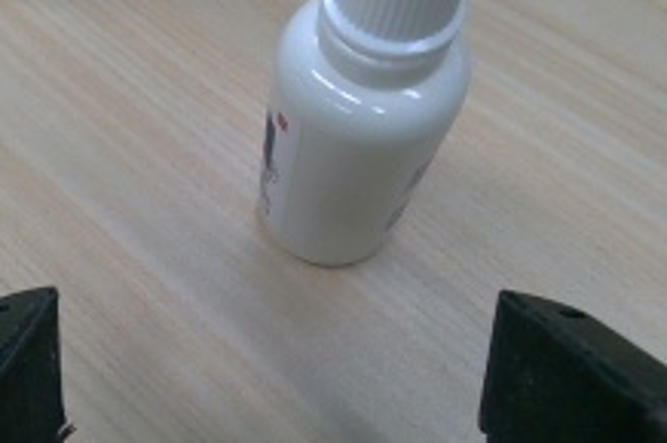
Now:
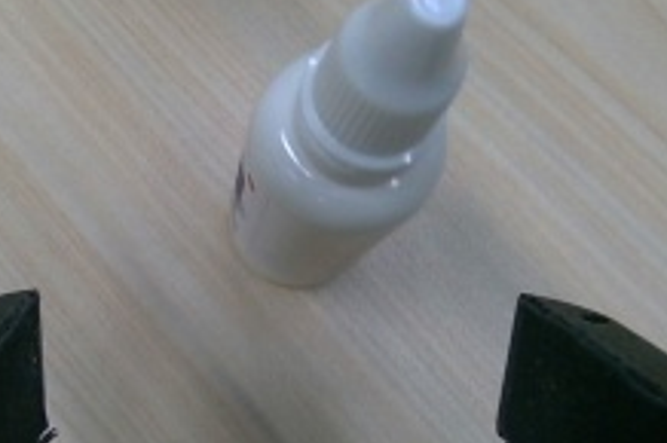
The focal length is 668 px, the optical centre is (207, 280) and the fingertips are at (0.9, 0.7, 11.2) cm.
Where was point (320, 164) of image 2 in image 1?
[349, 67]
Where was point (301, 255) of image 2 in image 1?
[337, 207]
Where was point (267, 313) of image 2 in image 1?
[310, 296]
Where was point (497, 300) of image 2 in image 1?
[546, 266]
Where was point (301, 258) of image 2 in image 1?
[337, 211]
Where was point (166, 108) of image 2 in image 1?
[184, 119]
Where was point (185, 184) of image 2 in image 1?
[211, 185]
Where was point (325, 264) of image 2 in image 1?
[365, 221]
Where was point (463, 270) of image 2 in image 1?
[504, 237]
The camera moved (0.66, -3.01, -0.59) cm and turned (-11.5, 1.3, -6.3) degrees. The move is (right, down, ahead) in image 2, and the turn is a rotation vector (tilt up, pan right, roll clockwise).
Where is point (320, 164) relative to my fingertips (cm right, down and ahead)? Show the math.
Same point in image 1: (349, 67)
Lens distortion: small
With the camera's turn undone = (349, 67) rotated by (11.5, -1.3, 6.3) degrees = (377, -73)
Shift in y = -73 - 164 = -237 px
Pixels from centre = -73 - 280 = -353 px
Depth = (focal length · move down - pixels from centre · move ahead) / shift = (668 · (-3.01) - (-353) · (-0.59)) / (-237) = (-2010.68 - 208.27) / (-237) = -2218.95 / (-237) = 9.4 cm
Right of the camera = (x - centre x) · depth / focal length = (320 - 207) · 9.4 / 668 = 1.6 cm
Down from the camera = (y - centre y) · depth / focal length = (164 - 280) · 9.4 / 668 = -1.6 cm
Offset = (right, down, depth) - fingertips = (1.6, -1.6, 9.4) - (0.9, 0.7, 11.2) = (0.7, -2.3, -1.8) cm
Between the fingers? no
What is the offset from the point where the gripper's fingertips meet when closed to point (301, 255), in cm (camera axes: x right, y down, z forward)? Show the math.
Same point in image 1: (337, 207)
Lens distortion: small
With the camera's turn undone = (337, 207) rotated by (11.5, -1.3, 6.3) degrees = (341, 82)
Shift in y = 82 - 255 = -173 px
Pixels from centre = 82 - 280 = -198 px
Depth = (focal length · move down - pixels from centre · move ahead) / shift = (668 · (-3.01) - (-198) · (-0.59)) / (-173) = (-2010.68 - 116.82) / (-173) = -2127.5 / (-173) = 12.3 cm
Right of the camera = (x - centre x) · depth / focal length = (301 - 207) · 12.3 / 668 = 1.7 cm
Down from the camera = (y - centre y) · depth / focal length = (255 - 280) · 12.3 / 668 = -0.5 cm
Offset = (right, down, depth) - fingertips = (1.7, -0.5, 12.3) - (0.9, 0.7, 11.2) = (0.8, -1.2, 1.1) cm
Between the fingers? maybe
